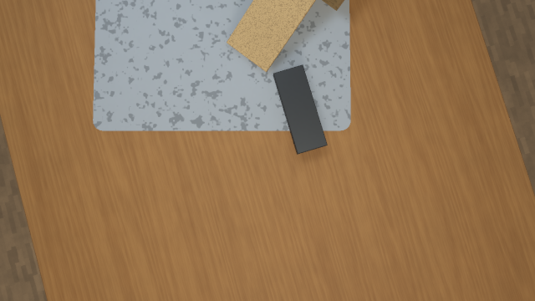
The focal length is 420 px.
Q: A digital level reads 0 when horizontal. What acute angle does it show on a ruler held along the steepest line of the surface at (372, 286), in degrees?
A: around 0°
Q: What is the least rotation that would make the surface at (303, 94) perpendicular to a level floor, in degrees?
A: around 90°
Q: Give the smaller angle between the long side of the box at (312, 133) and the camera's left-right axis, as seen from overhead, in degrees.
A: around 73°
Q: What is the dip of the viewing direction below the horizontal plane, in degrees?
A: around 87°
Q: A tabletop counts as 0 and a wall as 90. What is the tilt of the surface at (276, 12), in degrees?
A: around 18°
